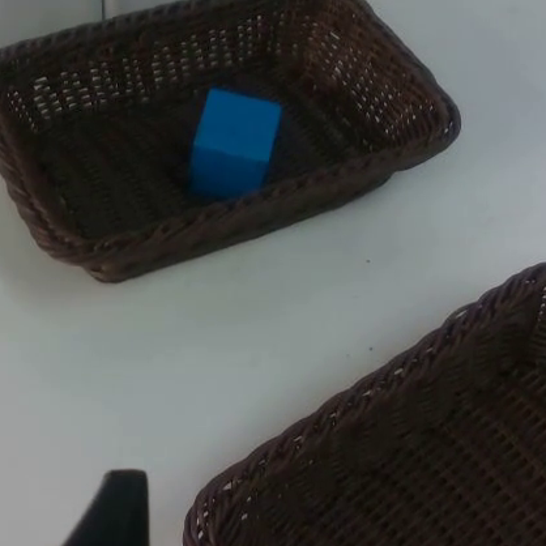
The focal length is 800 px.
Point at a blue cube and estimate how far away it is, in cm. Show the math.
Pixel: (238, 126)
Edge pixels: (194, 138), (269, 156)
Apparent span = √((269 - 194)² + (156 - 138)²) = 77 px
Real span ≈ 4.9 cm
Depth = focal length × real span / apparent span = 800 × 4.9 / 77 = 50.9 cm
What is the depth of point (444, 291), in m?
0.53
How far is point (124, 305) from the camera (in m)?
0.52
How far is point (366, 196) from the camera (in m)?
0.58
